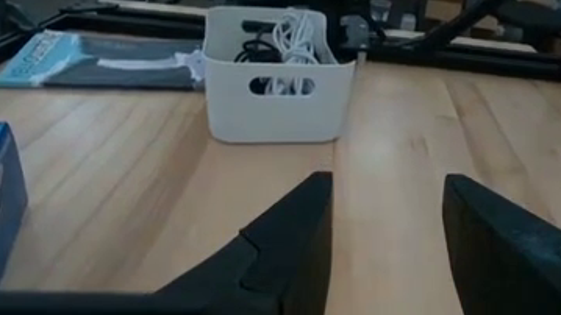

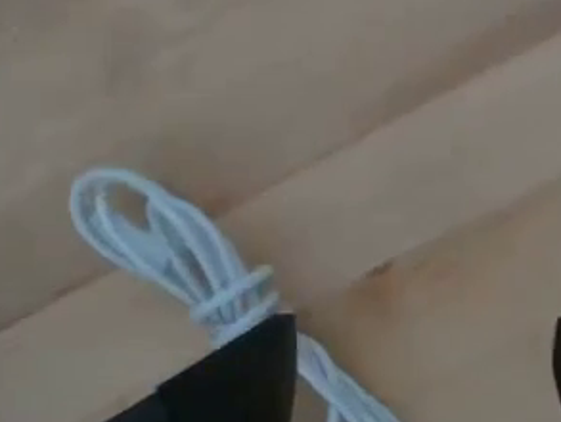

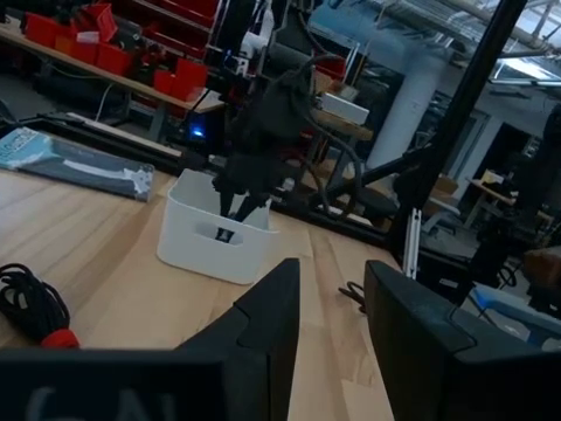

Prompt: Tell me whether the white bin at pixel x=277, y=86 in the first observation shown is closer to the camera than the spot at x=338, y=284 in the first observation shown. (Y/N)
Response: N

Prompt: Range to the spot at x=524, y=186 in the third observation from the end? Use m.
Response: The z-distance from the camera to the spot at x=524, y=186 in the third observation from the end is 0.432m.

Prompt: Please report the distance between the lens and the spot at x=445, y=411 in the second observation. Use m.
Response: Looking through the camera, the spot at x=445, y=411 in the second observation is about 0.232m away.

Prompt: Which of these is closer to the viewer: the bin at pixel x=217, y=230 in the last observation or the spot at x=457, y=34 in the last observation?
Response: Looking at the bin at pixel x=217, y=230 in the last observation and the spot at x=457, y=34 in the last observation, the camera sits closer to the bin at pixel x=217, y=230 in the last observation.

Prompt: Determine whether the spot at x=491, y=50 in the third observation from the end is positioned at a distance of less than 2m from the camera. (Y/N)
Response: Y

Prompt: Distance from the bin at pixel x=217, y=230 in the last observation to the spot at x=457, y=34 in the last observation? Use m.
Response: The distance of the spot at x=457, y=34 in the last observation from the bin at pixel x=217, y=230 in the last observation is about 4.813m.

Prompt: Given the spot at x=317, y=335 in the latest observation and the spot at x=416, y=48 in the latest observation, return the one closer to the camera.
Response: Comparing the spot at x=317, y=335 in the latest observation with the spot at x=416, y=48 in the latest observation, the nearer to the camera is the spot at x=317, y=335 in the latest observation.

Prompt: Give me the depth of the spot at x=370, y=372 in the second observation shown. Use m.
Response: The photo places the spot at x=370, y=372 in the second observation shown at a depth of 0.238m.

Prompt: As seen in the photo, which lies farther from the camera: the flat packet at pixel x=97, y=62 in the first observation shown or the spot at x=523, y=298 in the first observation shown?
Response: Checking the flat packet at pixel x=97, y=62 in the first observation shown against the spot at x=523, y=298 in the first observation shown, the farther from the camera turns out to be the flat packet at pixel x=97, y=62 in the first observation shown.

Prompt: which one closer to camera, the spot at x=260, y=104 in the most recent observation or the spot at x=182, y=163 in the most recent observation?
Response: Between the spot at x=260, y=104 in the most recent observation and the spot at x=182, y=163 in the most recent observation, the one closer to the camera is the spot at x=260, y=104 in the most recent observation.

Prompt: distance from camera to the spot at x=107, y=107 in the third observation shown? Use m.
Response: The spot at x=107, y=107 in the third observation shown sits 2.517m from the camera.

